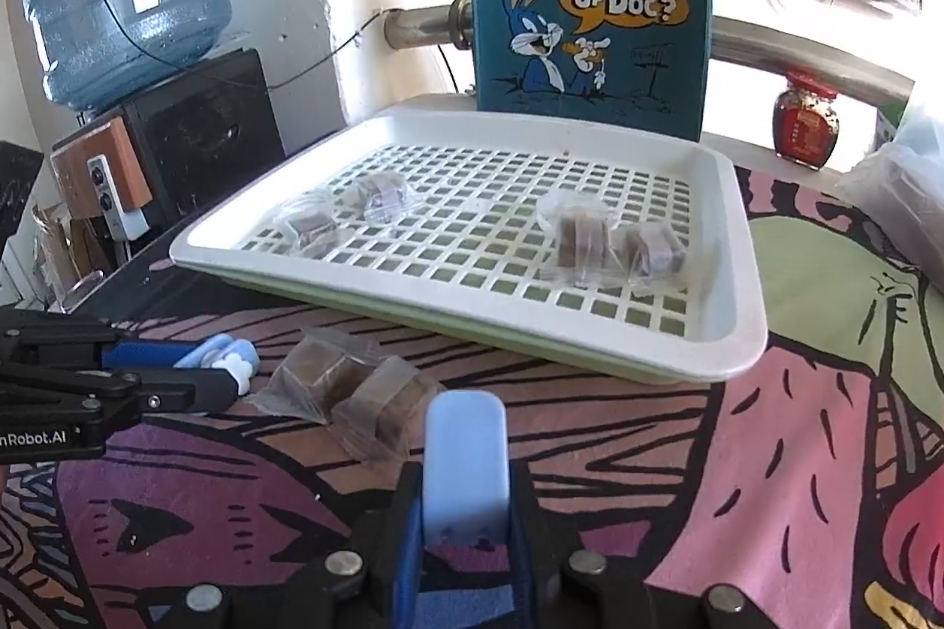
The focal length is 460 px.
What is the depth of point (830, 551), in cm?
11.3
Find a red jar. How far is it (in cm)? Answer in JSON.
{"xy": [802, 121], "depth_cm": 34.8}
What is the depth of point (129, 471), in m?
0.16
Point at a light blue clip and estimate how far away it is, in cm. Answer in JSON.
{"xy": [464, 486], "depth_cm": 10.5}
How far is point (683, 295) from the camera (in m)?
0.20
